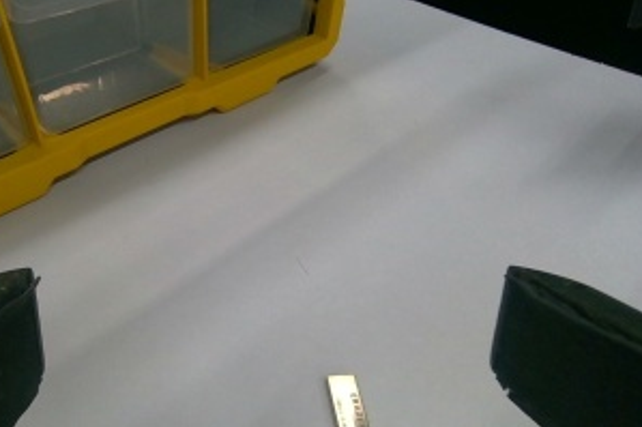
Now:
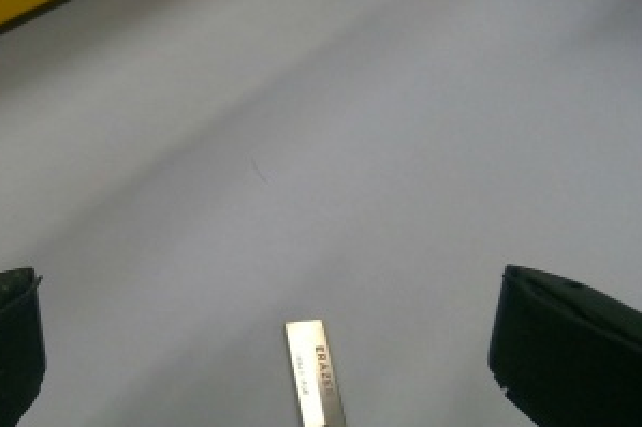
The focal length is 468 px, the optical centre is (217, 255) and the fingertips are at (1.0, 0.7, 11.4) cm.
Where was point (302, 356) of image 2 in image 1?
[341, 399]
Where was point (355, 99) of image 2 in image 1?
[373, 214]
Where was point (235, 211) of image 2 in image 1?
[284, 295]
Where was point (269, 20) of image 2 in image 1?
[307, 153]
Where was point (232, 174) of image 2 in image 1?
[281, 268]
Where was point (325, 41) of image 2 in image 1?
[350, 170]
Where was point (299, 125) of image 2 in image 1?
[331, 233]
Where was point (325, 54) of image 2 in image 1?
[350, 180]
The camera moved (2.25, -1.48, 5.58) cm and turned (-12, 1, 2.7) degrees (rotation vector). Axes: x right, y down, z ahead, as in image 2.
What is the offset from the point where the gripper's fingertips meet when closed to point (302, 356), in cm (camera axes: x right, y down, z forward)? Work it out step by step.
Same point in image 1: (341, 399)
Lens distortion: small
Corrected for the turn = (341, 399) rotated by (12, -1, -2.7) degrees = (332, 291)
Disparity in y = 291 - 356 = -65 px
Pixels from centre = 291 - 255 = 36 px
Depth = (focal length * move down - pixels from centre * move ahead) / disparity = (468 * (-1.48) - 36 * 5.58) / (-65) = (-692.64 - 200.88) / (-65) = -893.52 / (-65) = 13.7 cm
Right of the camera = (x - centre x) * depth / focal length = (302 - 217) * 13.7 / 468 = 2.5 cm
Down from the camera = (y - centre y) * depth / focal length = (356 - 255) * 13.7 / 468 = 3.0 cm
Offset = (right, down, depth) - fingertips = (2.5, 3.0, 13.7) - (1.0, 0.7, 11.4) = (1.5, 2.3, 2.3) cm
Between the fingers? no
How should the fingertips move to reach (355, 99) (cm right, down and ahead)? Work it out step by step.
Same point in image 1: (373, 214)
Lens distortion: small
Corrected for the turn = (373, 214) rotated by (12, -1, -2.7) degrees = (366, 105)
Disparity in x = 366 - 355 = 11 px
Pixels from centre = 366 - 217 = 149 px
Depth = (focal length * move right - pixels from centre * move ahead) / disparity = (468 * 2.25 - 149 * 5.58) / 11 = (1053 - 831.42) / 11 = 221.58 / 11 = 20.1 cm
Right of the camera = (x - centre x) * depth / focal length = (355 - 217) * 20.1 / 468 = 5.9 cm
Down from the camera = (y - centre y) * depth / focal length = (99 - 255) * 20.1 / 468 = -6.7 cm
Offset = (right, down, depth) - fingertips = (5.9, -6.7, 20.1) - (1.0, 0.7, 11.4) = (4.9, -7.4, 8.7) cm
Between the fingers? no
